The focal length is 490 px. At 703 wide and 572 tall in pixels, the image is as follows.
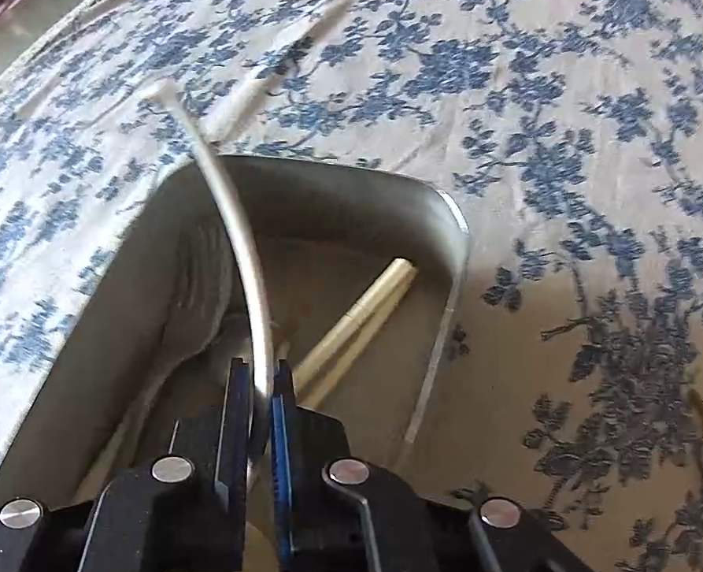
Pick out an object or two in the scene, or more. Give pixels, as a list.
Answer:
- thin white handle [238,237]

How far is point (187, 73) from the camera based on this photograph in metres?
0.322

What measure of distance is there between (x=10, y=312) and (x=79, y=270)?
0.052m

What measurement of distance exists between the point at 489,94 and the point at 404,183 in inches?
5.42

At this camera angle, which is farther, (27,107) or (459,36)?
(27,107)

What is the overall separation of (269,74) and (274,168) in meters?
0.154

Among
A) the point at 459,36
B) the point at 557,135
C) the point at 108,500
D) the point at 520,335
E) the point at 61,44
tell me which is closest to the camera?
the point at 108,500

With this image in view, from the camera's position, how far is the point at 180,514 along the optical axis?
0.073 meters

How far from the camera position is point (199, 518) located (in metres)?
0.073

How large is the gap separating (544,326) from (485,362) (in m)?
0.029

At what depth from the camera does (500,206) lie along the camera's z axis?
0.720 ft

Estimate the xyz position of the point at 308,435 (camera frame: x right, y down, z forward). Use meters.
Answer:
(-0.008, 0.030, 0.094)

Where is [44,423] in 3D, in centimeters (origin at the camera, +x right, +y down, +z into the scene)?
(-10.6, 5.1, 14.2)

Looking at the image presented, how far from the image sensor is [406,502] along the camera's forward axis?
0.246 ft

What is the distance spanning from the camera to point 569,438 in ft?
0.535

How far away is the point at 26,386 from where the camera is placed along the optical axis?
202 millimetres

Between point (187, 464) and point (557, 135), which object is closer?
point (187, 464)

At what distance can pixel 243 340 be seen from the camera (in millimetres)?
198
